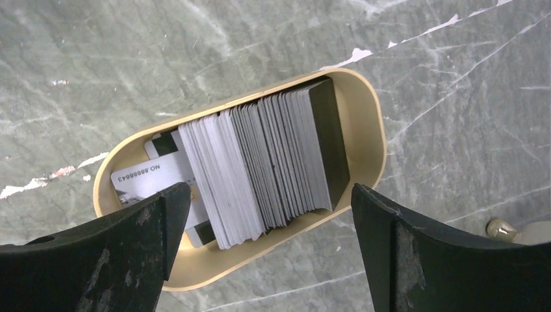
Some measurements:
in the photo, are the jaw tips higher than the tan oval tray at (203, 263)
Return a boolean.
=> True
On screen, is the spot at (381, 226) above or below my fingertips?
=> Below
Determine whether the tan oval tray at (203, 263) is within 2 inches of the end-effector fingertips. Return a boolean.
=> False
